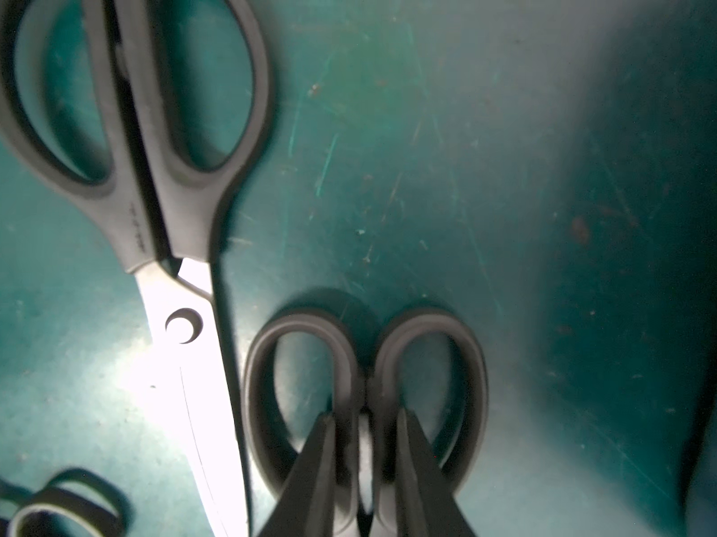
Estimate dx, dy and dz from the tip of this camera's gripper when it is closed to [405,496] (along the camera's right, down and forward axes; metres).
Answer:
(0.009, -0.002, -0.026)

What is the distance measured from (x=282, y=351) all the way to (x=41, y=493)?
8.5 centimetres

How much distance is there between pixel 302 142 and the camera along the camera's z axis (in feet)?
0.28

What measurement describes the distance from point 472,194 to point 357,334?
0.174 ft

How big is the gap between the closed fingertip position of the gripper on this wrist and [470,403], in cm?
3.5

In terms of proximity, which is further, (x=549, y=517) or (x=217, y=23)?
(x=549, y=517)

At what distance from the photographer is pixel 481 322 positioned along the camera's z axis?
0.321 feet

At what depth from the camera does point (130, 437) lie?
0.307 feet

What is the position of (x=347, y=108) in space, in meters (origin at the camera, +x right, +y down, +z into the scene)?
(-0.003, -0.043, 0.086)

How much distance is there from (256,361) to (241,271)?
2.6 centimetres

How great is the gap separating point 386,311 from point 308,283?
26 millimetres

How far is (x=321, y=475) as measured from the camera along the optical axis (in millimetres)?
69

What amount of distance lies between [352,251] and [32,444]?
0.12 metres

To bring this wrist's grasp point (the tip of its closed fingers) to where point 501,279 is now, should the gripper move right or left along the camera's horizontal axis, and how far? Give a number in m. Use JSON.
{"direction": "right", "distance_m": 0.044}

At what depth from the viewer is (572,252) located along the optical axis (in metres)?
0.10

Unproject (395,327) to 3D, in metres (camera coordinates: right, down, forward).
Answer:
(0.011, 0.016, 0.089)

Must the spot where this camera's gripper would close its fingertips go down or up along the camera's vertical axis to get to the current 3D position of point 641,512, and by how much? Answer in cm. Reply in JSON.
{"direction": "down", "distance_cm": 3.1}

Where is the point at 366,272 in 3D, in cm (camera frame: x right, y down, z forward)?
(0.2, 0.1, 9.3)

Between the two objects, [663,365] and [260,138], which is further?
[663,365]

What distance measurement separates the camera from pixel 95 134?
8.1cm

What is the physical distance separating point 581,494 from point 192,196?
0.15m

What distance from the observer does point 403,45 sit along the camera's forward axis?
85 millimetres

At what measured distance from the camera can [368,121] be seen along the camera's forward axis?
0.09 meters

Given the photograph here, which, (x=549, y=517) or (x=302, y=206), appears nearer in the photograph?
(x=302, y=206)

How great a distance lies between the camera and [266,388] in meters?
0.09
